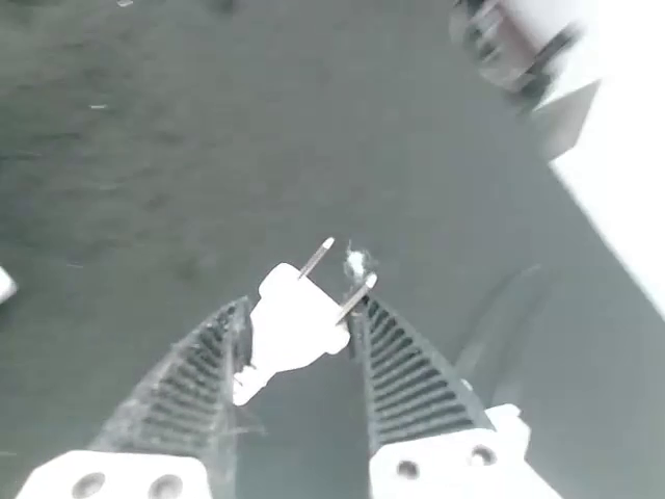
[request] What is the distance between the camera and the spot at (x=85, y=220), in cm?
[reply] 23.0
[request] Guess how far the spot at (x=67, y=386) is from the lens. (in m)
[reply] 0.213
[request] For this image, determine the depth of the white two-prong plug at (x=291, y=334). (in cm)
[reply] 11.8
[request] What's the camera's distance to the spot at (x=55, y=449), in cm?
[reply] 20.6
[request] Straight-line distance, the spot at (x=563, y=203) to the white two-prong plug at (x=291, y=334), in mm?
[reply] 394
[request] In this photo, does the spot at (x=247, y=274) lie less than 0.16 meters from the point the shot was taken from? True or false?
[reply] False
